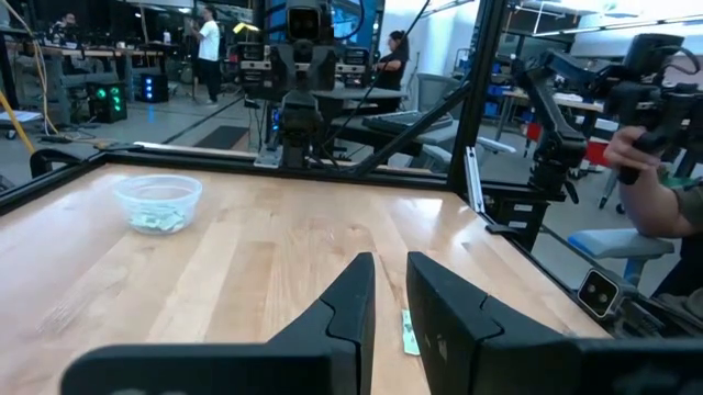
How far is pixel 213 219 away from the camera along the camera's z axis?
0.531 meters

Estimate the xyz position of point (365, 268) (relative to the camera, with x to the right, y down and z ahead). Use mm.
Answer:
(3, 17, 92)

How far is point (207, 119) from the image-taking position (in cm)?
413.2

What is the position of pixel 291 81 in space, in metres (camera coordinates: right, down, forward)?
(-0.085, -0.163, 0.482)

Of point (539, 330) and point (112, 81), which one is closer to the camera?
point (539, 330)

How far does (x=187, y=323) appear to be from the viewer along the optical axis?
12.95 inches

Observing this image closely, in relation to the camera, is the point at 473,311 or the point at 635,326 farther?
the point at 635,326

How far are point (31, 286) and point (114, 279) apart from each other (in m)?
0.069

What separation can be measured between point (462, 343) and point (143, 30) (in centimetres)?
513.2

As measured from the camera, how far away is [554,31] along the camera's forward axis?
13.582 feet

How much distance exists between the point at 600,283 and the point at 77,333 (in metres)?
0.538

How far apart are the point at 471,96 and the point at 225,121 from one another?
4038 mm

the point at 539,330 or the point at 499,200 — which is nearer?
the point at 539,330

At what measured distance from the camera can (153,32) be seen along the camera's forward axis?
4.152m

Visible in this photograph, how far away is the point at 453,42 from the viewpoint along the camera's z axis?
11.722ft

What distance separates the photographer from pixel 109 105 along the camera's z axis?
3.803m

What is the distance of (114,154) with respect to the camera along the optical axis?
0.711 m
